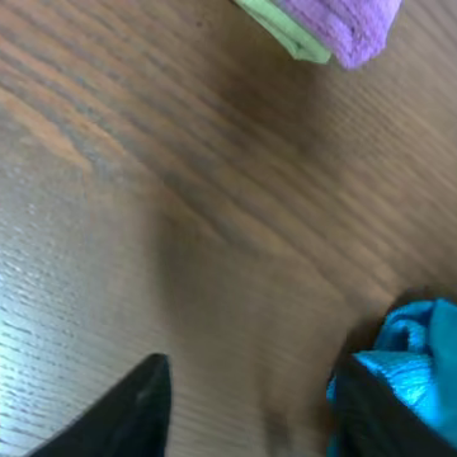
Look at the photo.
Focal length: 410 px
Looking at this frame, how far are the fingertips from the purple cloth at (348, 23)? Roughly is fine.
About 18 centimetres straight-line.
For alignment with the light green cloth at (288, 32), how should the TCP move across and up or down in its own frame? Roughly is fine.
It's 2 centimetres to the right and 7 centimetres up.
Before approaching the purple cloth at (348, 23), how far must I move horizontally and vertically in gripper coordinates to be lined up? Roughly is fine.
To center the purple cloth at (348, 23) on the tool axis, the gripper moves 5 centimetres to the right and 7 centimetres up.
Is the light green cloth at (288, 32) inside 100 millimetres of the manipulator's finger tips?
nope
